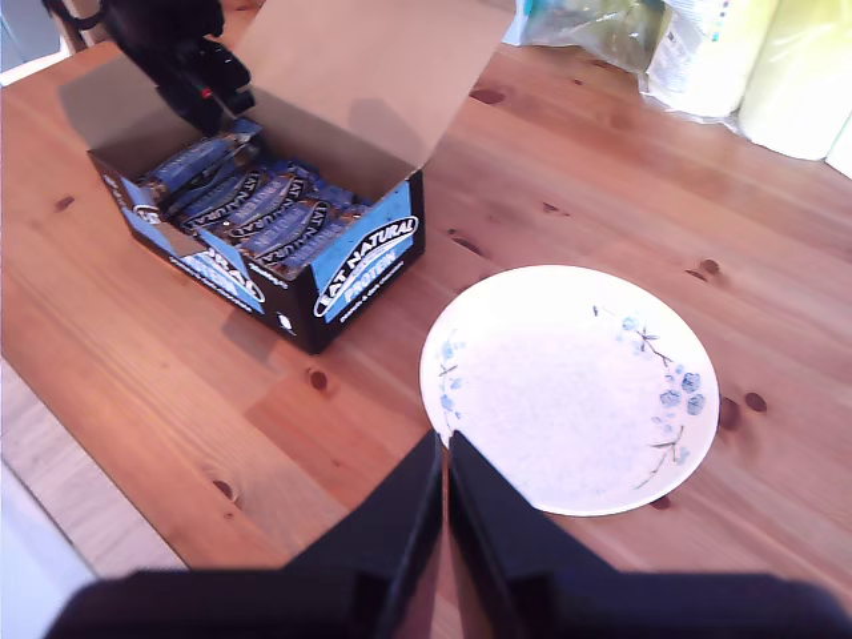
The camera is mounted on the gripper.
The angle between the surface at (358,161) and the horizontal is 87°.
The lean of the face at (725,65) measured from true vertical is 8°.
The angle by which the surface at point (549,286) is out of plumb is 36°.
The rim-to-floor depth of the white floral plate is 2.9 cm.
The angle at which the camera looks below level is 52°.
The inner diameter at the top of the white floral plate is 17.7 cm.
